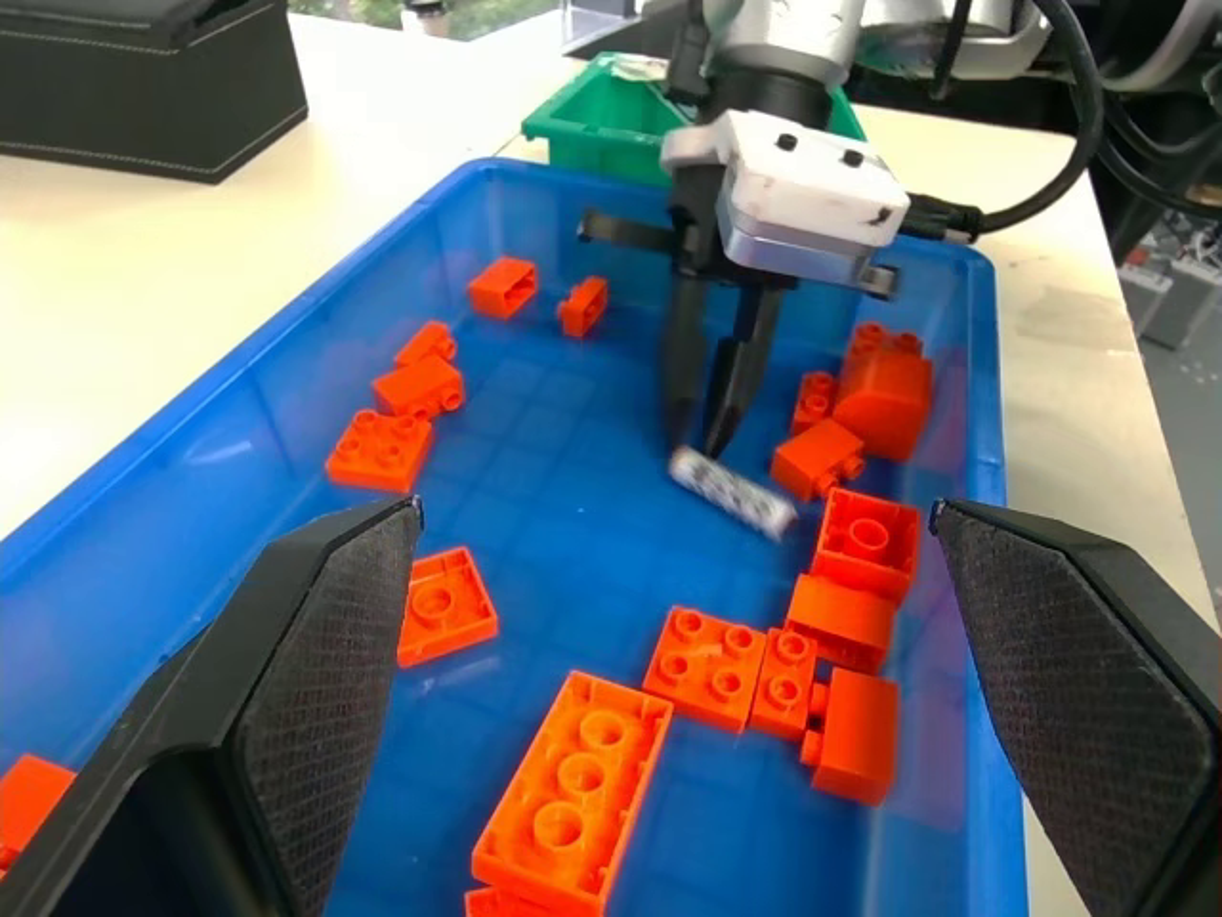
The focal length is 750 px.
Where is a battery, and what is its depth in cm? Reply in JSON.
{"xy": [736, 493], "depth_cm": 26.6}
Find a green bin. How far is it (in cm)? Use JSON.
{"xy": [608, 113], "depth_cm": 43.5}
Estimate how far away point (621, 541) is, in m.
0.259
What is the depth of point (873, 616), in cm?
22.3
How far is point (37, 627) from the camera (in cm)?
18.0
